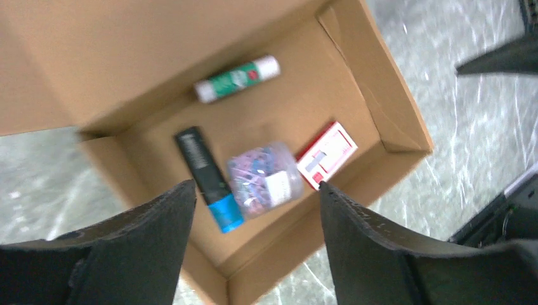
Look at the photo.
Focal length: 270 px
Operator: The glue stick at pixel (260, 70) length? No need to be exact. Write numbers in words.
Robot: Three inches.
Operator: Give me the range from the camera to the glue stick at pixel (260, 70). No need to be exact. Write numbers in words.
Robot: Ten inches.
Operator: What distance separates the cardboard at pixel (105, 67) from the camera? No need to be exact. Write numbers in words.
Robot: Seven inches.
